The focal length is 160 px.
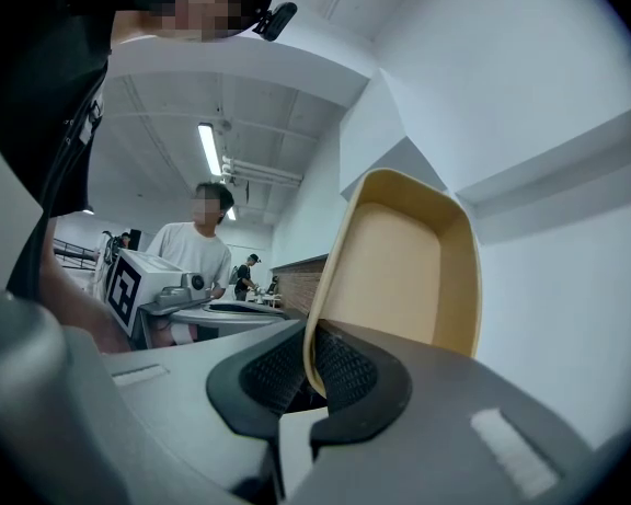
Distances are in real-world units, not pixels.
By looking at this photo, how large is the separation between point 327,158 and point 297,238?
1.181 meters

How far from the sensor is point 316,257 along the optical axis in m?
1.654

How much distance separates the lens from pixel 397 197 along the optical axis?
0.145 m

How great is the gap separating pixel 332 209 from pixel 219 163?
230.6cm

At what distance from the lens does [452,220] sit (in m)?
0.145

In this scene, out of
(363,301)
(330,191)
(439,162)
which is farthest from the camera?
(330,191)

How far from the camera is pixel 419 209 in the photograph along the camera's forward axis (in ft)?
0.489

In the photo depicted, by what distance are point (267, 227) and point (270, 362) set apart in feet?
18.058

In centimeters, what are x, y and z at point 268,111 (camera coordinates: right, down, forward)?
(-63.3, -190.7, 174.3)

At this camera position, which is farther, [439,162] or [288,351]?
[439,162]

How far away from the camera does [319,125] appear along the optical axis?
73.44 inches

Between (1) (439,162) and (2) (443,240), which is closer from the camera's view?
(2) (443,240)

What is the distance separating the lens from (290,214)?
10.059 ft

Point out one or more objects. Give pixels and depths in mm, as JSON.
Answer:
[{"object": "container", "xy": [410, 270], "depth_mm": 145}]

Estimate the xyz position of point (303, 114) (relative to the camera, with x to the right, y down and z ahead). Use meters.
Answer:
(-0.144, -1.756, 1.702)

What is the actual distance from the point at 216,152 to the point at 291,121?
4.133 feet

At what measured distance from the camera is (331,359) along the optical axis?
81mm

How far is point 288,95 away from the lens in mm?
1525
